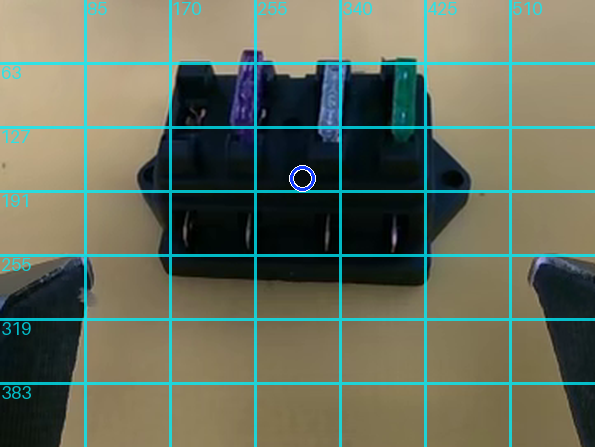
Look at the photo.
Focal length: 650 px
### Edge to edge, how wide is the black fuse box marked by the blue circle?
47 mm.

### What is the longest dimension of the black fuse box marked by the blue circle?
77 mm.

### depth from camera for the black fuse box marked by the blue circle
136 mm.

